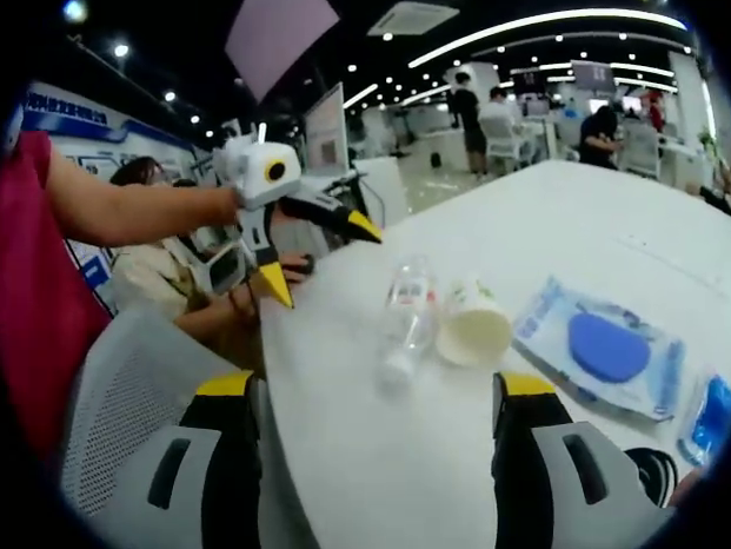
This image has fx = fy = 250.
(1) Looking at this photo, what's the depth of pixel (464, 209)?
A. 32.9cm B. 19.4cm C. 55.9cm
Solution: C
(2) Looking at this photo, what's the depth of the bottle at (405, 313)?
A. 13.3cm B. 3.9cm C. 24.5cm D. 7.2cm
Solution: C
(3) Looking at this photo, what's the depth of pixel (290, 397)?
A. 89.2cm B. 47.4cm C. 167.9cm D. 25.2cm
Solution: D
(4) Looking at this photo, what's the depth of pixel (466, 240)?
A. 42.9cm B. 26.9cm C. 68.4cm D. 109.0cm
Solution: A
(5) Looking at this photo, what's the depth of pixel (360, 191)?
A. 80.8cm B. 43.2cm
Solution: A
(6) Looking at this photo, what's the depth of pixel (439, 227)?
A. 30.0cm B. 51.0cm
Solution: B
